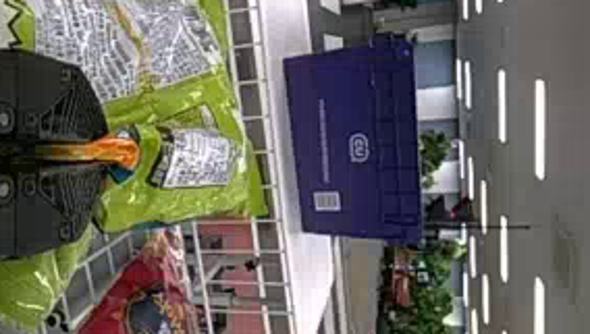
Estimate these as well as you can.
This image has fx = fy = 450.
The image puts the spot at pixel column 414, row 131 at a depth of 111.6 centimeters.
Checking the spot at pixel column 383, row 48 against the spot at pixel column 320, row 220, the one with less depth is the spot at pixel column 383, row 48.
The scene depth at the spot at pixel column 406, row 129 is 112.2 centimeters.
